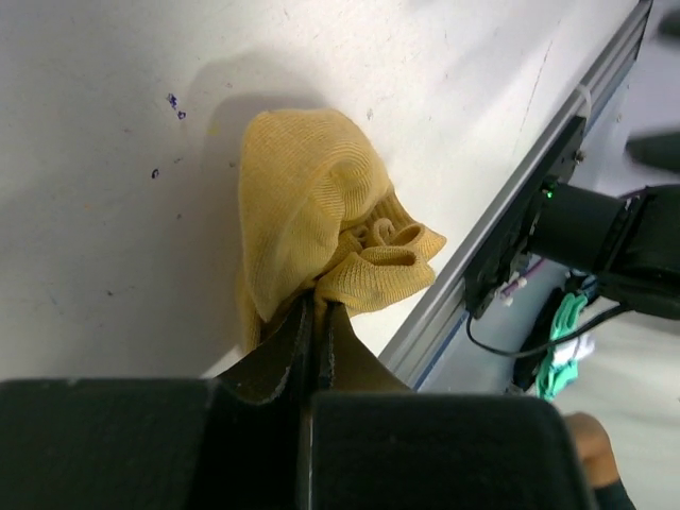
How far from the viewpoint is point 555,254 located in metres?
0.328

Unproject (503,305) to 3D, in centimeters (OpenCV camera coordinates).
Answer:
(16.9, 4.9, 42.6)

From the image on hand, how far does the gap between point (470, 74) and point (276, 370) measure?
0.564ft

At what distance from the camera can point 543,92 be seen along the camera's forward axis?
285 millimetres

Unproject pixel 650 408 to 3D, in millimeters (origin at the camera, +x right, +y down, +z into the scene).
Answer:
(731, 353, 962)

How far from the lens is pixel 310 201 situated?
0.105 metres

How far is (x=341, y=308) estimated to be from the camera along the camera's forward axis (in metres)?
0.129

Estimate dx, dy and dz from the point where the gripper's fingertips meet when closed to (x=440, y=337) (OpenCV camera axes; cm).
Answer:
(8.2, 4.2, 16.1)

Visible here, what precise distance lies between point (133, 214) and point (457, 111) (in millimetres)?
158

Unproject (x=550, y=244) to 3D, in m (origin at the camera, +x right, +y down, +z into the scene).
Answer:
(0.167, -0.010, 0.325)

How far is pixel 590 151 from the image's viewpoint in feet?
1.569

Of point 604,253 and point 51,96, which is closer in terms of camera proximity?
point 51,96

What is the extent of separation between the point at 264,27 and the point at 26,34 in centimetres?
5.2

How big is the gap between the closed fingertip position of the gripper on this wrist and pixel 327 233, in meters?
0.041

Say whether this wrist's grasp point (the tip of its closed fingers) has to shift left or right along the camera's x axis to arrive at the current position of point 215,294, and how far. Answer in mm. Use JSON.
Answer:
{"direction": "left", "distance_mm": 31}

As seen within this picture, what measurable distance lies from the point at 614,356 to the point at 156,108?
44.68 inches

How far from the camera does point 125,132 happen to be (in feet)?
0.289

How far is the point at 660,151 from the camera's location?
0.106 m

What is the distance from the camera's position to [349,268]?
0.128 meters

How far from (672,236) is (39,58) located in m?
0.331

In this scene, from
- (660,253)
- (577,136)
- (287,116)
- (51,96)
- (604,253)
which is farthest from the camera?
(577,136)

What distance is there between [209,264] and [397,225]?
0.214 feet

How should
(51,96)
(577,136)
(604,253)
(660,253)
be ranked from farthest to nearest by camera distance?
(577,136) > (604,253) > (660,253) > (51,96)

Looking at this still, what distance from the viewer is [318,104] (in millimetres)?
128

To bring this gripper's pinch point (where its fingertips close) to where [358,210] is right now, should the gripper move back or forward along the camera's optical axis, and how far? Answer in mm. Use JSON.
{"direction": "back", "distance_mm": 22}

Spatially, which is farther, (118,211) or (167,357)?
(167,357)

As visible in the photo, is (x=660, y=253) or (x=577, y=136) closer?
(x=660, y=253)
